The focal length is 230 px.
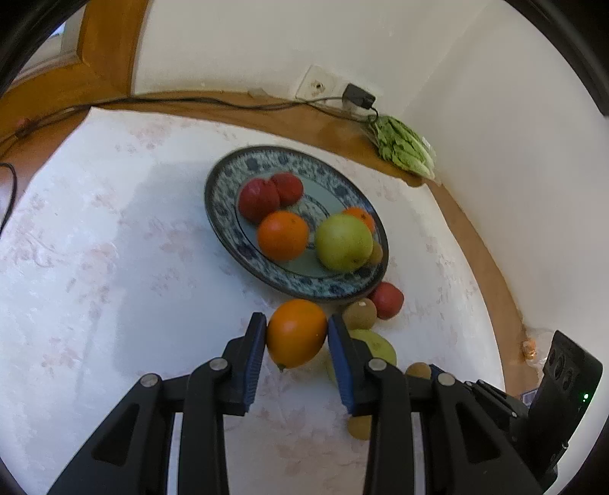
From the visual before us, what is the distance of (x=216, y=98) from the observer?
307mm

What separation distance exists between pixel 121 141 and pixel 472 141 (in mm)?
793

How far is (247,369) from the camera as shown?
0.074 m

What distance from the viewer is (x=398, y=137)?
0.429 metres

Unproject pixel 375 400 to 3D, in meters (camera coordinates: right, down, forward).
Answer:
(0.025, 0.044, 0.060)

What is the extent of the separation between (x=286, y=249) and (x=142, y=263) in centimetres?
9.7

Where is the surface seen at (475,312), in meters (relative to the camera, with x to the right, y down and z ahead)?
(0.278, 0.080, 0.271)

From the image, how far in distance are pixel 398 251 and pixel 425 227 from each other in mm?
113

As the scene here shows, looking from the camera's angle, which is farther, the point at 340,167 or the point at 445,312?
the point at 340,167

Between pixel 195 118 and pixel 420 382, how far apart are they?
0.347 meters

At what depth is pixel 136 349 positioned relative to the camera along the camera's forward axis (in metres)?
0.103

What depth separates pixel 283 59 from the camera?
1.056 ft

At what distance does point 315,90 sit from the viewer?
1.355ft

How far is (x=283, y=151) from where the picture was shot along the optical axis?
234 millimetres

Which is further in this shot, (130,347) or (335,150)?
(335,150)

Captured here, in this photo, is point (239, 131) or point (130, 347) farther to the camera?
point (239, 131)

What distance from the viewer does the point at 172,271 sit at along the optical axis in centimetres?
13.7

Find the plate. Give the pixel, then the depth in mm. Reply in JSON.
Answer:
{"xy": [225, 225], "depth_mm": 162}
